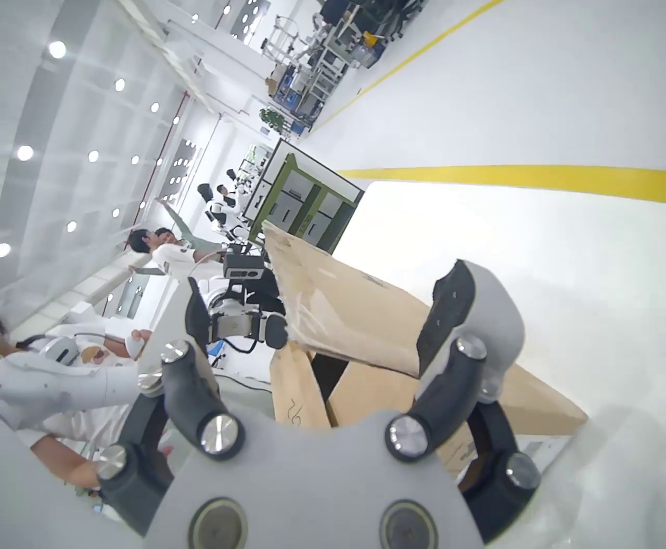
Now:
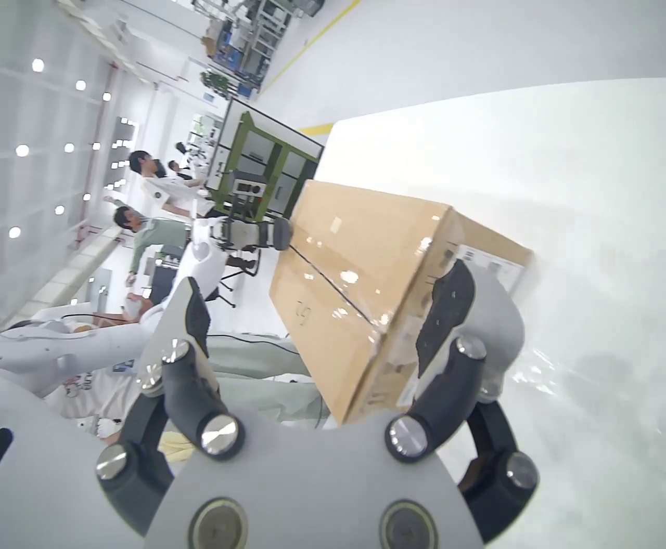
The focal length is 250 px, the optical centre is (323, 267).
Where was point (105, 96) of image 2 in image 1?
[175, 120]
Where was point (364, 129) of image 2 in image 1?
[399, 195]
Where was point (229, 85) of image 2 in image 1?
[284, 122]
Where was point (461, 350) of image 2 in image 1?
on the gripper
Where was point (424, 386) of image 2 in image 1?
on the gripper
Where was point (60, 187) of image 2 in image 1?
[120, 193]
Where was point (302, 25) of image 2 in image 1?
[358, 75]
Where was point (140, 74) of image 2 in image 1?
[207, 104]
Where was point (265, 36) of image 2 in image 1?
[322, 82]
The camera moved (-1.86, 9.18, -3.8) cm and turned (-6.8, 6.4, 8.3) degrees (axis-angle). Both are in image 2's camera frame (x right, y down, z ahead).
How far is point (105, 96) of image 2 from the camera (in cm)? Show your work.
Same point in image 1: (175, 120)
Lens distortion: too large to triangulate
Depth by eye ≈ 472.3 cm
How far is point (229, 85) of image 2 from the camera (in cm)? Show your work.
Same point in image 1: (284, 122)
Lens distortion: too large to triangulate
Depth by eye ≈ 483.3 cm
